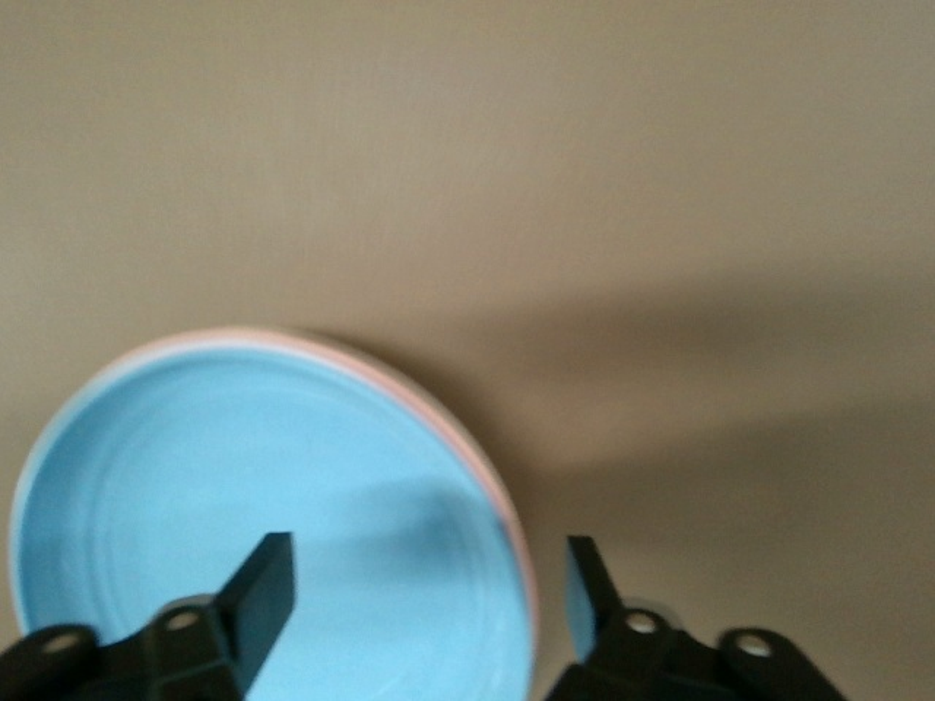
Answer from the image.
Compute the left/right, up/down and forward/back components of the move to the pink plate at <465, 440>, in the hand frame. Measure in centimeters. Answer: 0.9cm right; 2.3cm up; 4.3cm forward
